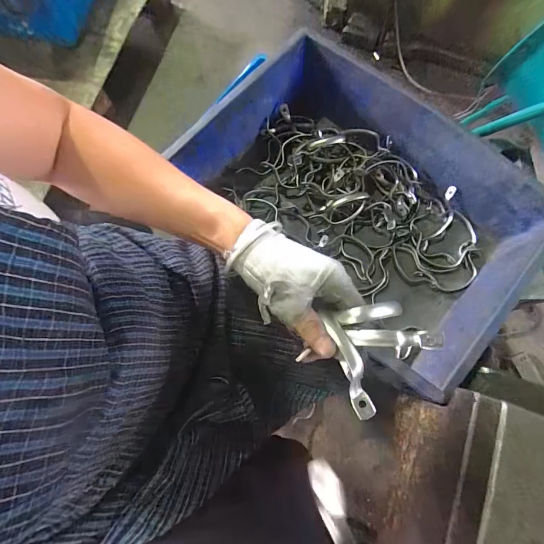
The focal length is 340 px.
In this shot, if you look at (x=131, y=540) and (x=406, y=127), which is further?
(x=406, y=127)

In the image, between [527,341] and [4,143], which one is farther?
[527,341]

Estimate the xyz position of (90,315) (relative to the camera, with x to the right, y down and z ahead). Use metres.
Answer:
(-0.128, 0.030, 0.249)

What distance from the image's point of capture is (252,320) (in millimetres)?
494

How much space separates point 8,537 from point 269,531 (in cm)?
34.2

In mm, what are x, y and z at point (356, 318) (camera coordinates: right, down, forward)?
(67, 36, 274)

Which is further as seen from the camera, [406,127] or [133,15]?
[133,15]

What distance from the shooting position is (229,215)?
28.1cm

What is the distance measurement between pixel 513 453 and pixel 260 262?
27.4 cm

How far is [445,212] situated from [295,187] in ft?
0.915

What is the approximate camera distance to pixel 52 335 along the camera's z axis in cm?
21.3

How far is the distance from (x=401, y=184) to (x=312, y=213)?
0.170 meters

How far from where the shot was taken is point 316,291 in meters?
0.267

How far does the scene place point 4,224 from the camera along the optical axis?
0.609 ft

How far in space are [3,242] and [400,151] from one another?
0.596m

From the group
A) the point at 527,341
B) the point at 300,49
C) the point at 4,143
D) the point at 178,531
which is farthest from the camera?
the point at 527,341

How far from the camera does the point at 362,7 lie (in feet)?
3.793

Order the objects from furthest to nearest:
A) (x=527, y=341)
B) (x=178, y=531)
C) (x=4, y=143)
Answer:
(x=527, y=341) → (x=178, y=531) → (x=4, y=143)

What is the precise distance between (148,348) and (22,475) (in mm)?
165

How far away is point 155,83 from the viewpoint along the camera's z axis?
126.9 centimetres

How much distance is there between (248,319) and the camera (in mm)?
491

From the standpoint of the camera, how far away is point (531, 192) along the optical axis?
50.0 cm

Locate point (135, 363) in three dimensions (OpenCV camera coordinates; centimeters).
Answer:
(-13.1, 8.7, 33.8)
